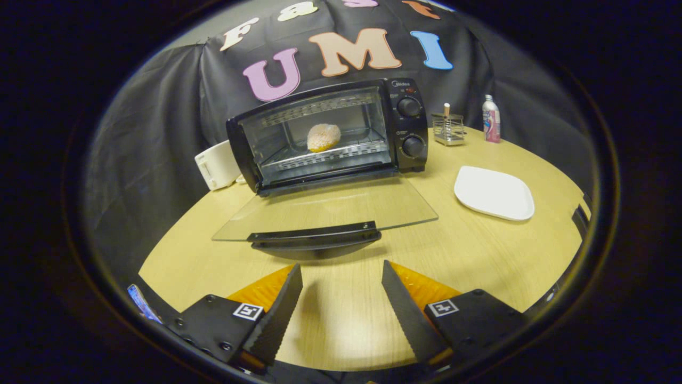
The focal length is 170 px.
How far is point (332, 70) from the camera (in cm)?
52.7
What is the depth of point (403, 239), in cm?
18.8
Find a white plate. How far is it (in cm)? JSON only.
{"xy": [491, 191], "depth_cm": 20.5}
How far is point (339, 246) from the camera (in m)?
0.163
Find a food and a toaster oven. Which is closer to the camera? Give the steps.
Food: pixel (325, 132), depth ≈ 29.5 cm
Toaster oven: pixel (266, 148), depth ≈ 33.9 cm
Compare the depths: 29.5 < 33.9
Closer: food
